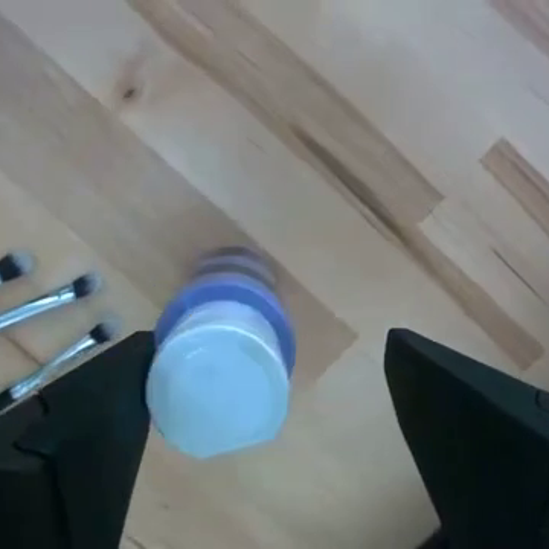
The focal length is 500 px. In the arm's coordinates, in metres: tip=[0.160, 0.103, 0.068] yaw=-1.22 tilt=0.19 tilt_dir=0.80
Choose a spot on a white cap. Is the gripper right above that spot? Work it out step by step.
White cap: pixel (218, 374)
Going straight down, the gripper lands at: (282, 354)
Gap right in the picture ≈ -0.012 m
Gap up in the picture ≈ 0.002 m
Picture right, in the arm's axes = (cos(yaw), sin(yaw)) = (cos(-1.22), sin(-1.22)) = (0.344, -0.939)
Picture up, in the arm's axes = (-sin(yaw), cos(yaw)) = (0.939, 0.344)
Move = gap right × picture right + gap up × picture up = -0.012 × (0.344, -0.939) + 0.002 × (0.939, 0.344) = (-0.002, 0.012) m
Goal = tip + move = (0.160, 0.103) + (-0.002, 0.012) = (0.158, 0.115) m
Distance to move = √((-0.002)² + 0.012²) = 0.012 m
Lined up (within 0.02 m)? 0.012 < 0.02, so yes
